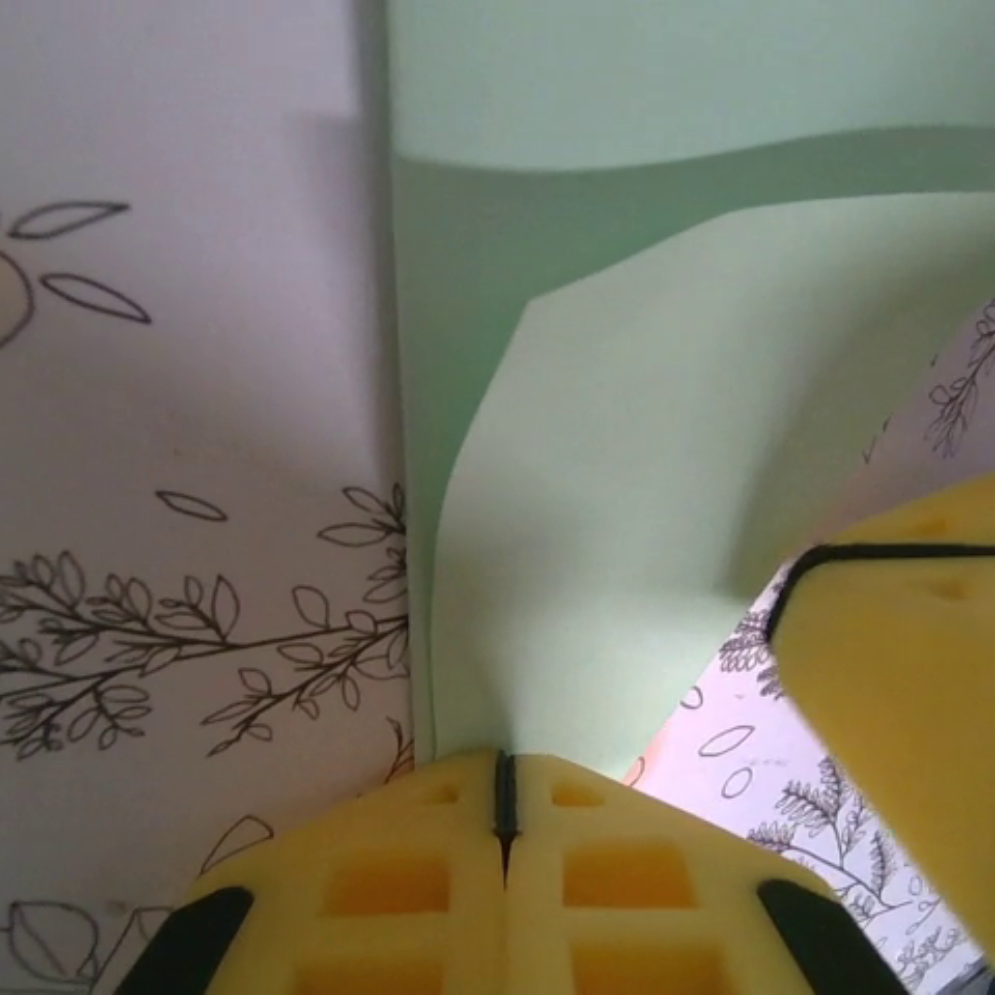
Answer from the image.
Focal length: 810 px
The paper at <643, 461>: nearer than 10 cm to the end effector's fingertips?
Yep.
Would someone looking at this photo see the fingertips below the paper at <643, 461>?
Yep.
